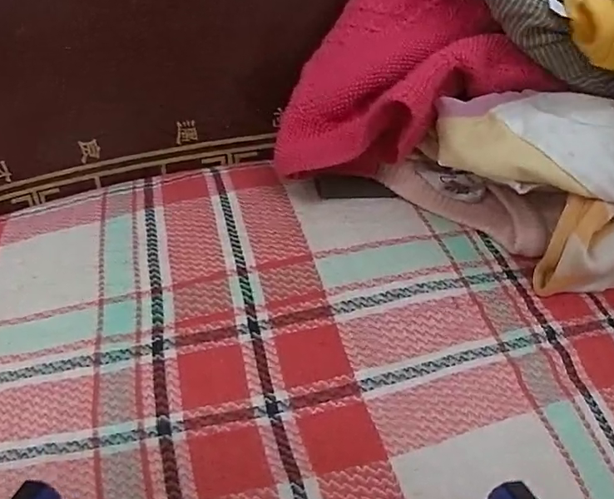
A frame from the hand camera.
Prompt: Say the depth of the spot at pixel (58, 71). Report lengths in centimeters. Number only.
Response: 33.3

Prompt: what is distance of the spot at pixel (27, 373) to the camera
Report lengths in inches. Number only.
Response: 9.7

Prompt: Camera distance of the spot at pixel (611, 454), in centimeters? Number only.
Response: 21.6

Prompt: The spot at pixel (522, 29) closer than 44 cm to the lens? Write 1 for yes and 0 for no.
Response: 1

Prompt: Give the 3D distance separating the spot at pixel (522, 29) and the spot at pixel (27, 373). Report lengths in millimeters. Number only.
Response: 362

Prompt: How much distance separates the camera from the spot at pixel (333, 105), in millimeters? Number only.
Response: 352

